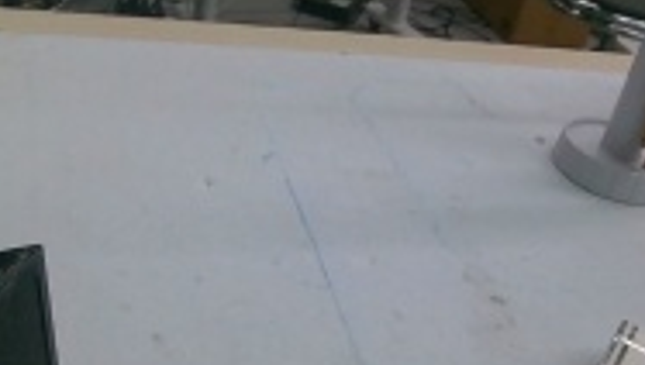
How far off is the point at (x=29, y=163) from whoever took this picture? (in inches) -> About 11.6 inches.
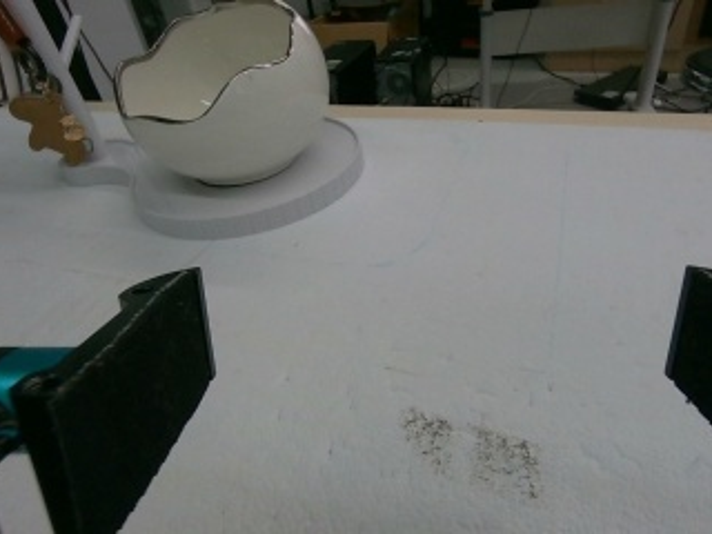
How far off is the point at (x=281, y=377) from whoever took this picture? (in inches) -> About 8.3 inches.
